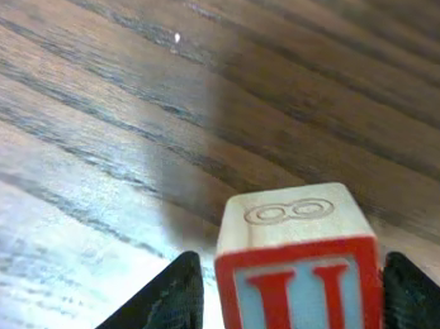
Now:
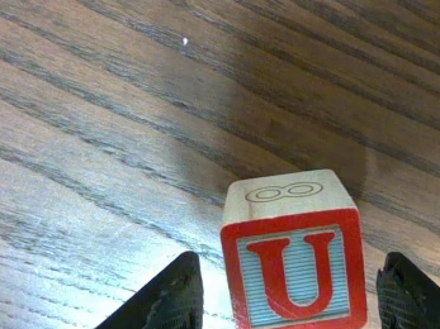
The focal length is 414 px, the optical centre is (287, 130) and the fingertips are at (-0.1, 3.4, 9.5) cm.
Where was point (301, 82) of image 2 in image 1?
[309, 86]
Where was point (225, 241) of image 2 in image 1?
[220, 272]
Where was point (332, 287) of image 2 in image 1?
[345, 328]
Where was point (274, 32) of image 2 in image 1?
[279, 28]
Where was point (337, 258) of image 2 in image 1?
[351, 294]
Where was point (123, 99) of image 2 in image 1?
[107, 103]
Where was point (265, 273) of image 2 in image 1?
[267, 312]
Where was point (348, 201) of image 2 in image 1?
[362, 225]
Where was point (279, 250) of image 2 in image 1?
[283, 284]
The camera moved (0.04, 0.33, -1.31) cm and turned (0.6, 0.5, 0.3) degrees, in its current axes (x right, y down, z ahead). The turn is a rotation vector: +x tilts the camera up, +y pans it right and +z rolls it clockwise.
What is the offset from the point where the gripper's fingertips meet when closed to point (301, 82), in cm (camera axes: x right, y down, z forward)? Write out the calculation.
Match in image 1: (309, 86)
Lens distortion: small
With the camera's turn undone = (309, 86) rotated by (-0.6, -0.5, -0.3) degrees = (305, 90)
Disparity in y = 90 - 82 = 8 px, too small to triangulate
Depth ≈ 11.3 cm
Right of the camera = (x - centre x) * depth / focal length = (301 - 287) * 11.3 / 414 = 0.4 cm
Down from the camera = (y - centre y) * depth / focal length = (82 - 130) * 11.3 / 414 = -1.3 cm
Offset = (right, down, depth) - fingertips = (0.4, -1.3, 11.3) - (-0.1, 3.4, 9.5) = (0.5, -4.7, 1.8) cm
Between the fingers? no
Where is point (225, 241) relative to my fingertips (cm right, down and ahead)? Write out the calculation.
Match in image 1: (220, 272)
Lens distortion: small
With the camera's turn undone = (220, 272) rotated by (-0.6, -0.5, -0.3) degrees = (217, 277)
Disparity in y = 277 - 241 = 36 px
Pixels from centre = 277 - 130 = 147 px
Depth = (focal length * move down - pixels from centre * move ahead) / disparity = (414 * 0.33 - 147 * (-1.31)) / 36 = (136.62 - (-192.57)) / 36 = 329.19 / 36 = 9.1 cm
Right of the camera = (x - centre x) * depth / focal length = (225 - 287) * 9.1 / 414 = -1.4 cm
Down from the camera = (y - centre y) * depth / focal length = (241 - 130) * 9.1 / 414 = 2.4 cm
Offset = (right, down, depth) - fingertips = (-1.4, 2.4, 9.1) - (-0.1, 3.4, 9.5) = (-1.3, -1.0, -0.4) cm
Between the fingers? yes
